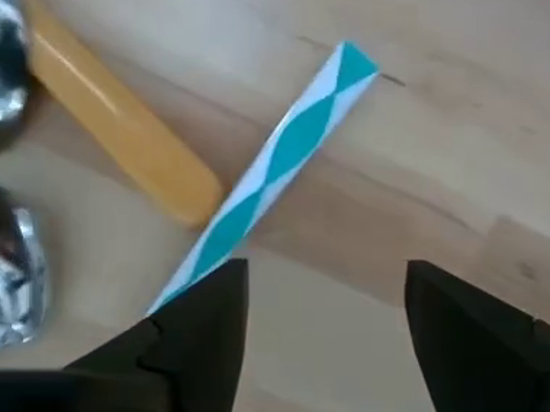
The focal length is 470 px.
[INFO] distance from camera to the striped handle at (266, 184): 132 mm
[INFO] the point at (290, 200) camera range: 146 mm
[INFO] closer one (the point at (254, 341), the point at (428, 348)): The point at (428, 348)
[INFO] depth reading for the point at (151, 51): 138 mm
[INFO] the point at (270, 124) range from camera: 143 mm
